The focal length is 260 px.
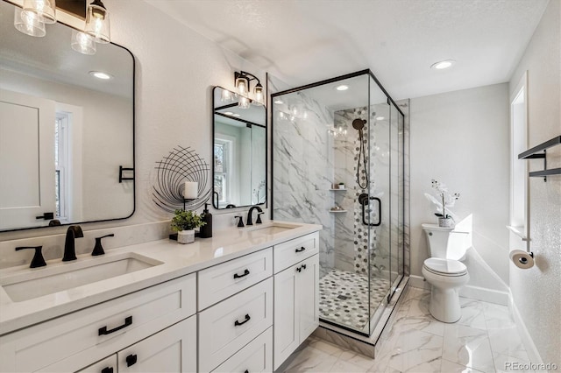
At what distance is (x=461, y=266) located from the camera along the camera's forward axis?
248 centimetres

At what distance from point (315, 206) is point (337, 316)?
3.89ft

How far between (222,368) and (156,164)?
1176mm

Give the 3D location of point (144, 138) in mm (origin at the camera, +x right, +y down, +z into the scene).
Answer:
(-808, -283, 1525)

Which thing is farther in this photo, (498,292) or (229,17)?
(498,292)

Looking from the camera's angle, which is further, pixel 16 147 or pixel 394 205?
pixel 394 205

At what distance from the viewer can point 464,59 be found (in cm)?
220

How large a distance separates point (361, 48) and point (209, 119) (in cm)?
130

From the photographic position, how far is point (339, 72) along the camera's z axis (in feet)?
7.92

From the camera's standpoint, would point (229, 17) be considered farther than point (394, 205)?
No

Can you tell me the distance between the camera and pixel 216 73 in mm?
1952

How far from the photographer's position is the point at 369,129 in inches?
91.5

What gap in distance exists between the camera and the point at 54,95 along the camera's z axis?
1.20 meters

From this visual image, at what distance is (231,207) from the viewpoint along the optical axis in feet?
6.83

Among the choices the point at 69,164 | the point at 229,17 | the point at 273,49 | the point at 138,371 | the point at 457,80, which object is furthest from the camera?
the point at 457,80

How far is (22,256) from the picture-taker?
1.09 m

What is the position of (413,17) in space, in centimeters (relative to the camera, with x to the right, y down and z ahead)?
(85, -108, 164)

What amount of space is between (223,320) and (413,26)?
7.01 ft

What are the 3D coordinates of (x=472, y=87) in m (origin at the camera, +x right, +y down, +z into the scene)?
(2.11, -1.09, 2.82)

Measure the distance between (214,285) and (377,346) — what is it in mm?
1528

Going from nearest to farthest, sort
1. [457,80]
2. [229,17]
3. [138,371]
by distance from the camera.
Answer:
[138,371], [229,17], [457,80]

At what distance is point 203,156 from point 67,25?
96cm

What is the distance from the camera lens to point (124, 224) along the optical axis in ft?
4.70
